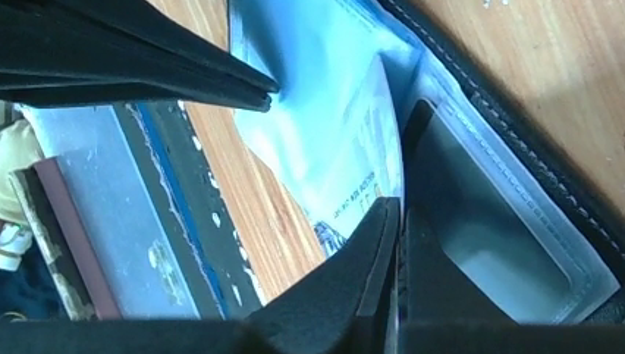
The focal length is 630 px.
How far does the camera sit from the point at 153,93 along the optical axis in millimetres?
207

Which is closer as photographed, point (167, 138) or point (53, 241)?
point (167, 138)

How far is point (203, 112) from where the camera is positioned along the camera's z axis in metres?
0.297

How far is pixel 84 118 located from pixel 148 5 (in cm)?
37.0

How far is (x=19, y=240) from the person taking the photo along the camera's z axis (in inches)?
37.02

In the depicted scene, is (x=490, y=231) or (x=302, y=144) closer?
(x=490, y=231)

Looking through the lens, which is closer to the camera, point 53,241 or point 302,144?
point 302,144

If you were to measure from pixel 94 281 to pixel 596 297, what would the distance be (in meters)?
0.665

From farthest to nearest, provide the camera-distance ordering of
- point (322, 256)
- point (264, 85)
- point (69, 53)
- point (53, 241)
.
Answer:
point (53, 241), point (322, 256), point (264, 85), point (69, 53)

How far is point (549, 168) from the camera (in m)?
0.123

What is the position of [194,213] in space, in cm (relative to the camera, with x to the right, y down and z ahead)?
(-6.3, 1.9, 36.9)

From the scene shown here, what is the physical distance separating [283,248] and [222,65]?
0.346 feet

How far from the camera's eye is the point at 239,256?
328mm

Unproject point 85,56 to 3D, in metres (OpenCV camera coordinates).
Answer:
(-0.055, -0.030, 0.167)

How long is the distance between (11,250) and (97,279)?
287mm

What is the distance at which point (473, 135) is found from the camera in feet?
0.449

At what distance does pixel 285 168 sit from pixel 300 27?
0.053m

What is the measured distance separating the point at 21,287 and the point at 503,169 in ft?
3.637

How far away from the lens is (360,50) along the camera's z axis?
0.162 meters

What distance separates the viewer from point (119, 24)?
169 millimetres

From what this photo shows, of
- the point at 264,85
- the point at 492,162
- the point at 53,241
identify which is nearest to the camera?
the point at 492,162

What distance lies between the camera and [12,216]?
0.904 meters

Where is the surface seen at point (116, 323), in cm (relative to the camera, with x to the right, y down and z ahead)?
(-1.0, 0.8, 3.7)
